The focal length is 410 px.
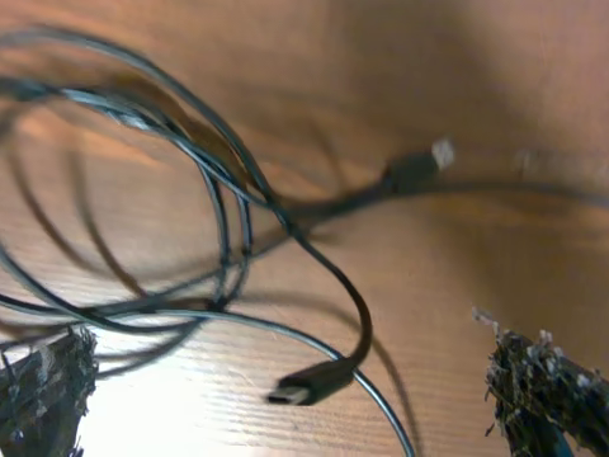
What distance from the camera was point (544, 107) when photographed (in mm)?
260

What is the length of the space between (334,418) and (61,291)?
0.16 meters

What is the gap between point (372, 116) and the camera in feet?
0.79

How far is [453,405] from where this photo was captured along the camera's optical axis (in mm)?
247

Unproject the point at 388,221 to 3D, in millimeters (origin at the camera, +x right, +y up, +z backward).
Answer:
(48, 4, -240)

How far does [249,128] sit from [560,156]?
0.19m

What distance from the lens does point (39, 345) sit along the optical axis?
0.20 meters

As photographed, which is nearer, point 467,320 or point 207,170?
point 207,170

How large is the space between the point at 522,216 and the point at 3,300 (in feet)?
0.97

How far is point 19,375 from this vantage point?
0.249 ft

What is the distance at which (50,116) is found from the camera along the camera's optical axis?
206 mm

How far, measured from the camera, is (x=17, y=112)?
203mm

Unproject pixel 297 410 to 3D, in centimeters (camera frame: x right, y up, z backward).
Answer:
(-0.4, -10.1, -22.9)

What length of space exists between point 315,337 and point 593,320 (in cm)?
17.8

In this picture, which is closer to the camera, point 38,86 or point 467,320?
point 38,86

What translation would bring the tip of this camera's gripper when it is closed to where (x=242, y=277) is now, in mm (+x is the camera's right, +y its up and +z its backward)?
(-29, 8, -129)

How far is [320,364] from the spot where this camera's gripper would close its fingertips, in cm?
14.3

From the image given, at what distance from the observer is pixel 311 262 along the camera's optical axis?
0.759 ft

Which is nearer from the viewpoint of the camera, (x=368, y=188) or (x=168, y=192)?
(x=168, y=192)

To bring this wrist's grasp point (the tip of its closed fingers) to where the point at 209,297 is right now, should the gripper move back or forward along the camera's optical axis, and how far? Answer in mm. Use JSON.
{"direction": "forward", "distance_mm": 126}

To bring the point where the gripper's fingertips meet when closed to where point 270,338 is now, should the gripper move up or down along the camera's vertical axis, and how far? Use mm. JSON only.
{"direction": "down", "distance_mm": 26}

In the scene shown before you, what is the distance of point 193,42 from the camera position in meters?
0.22

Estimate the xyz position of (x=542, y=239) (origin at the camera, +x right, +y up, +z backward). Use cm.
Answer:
(14.6, -0.7, -25.9)

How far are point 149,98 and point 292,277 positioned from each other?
0.12m

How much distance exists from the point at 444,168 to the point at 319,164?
0.08 m
